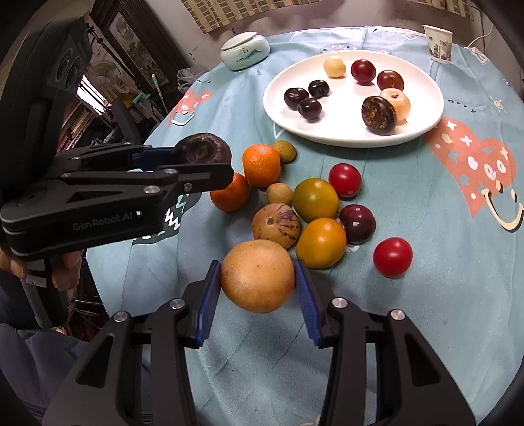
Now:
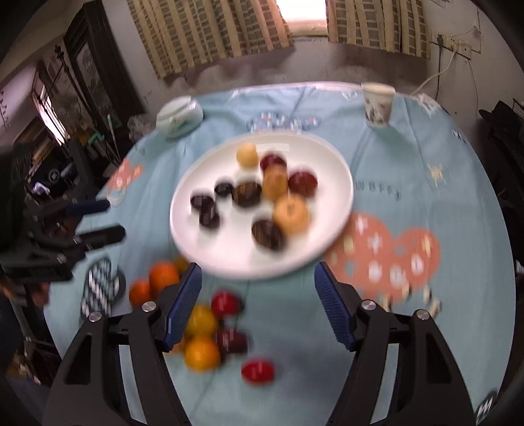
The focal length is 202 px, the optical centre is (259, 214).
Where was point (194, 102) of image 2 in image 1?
[260, 36]
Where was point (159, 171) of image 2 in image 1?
[233, 90]
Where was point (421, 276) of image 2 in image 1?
[506, 177]
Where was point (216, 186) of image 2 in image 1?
[310, 82]
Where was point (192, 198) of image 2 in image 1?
[287, 92]
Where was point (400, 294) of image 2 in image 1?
[494, 186]
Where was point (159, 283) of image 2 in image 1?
[261, 161]
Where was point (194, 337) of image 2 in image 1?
[311, 215]
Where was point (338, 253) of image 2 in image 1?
[440, 142]
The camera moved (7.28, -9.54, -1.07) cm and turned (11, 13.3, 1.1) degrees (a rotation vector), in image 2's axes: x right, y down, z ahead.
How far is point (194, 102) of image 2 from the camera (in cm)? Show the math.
Same point in image 1: (260, 36)
Lens distortion: too large to triangulate
Depth by eye ~ 46.8 cm
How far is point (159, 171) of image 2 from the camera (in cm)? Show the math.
Same point in image 1: (233, 90)
Lens distortion: too large to triangulate
Depth by eye ~ 40.4 cm
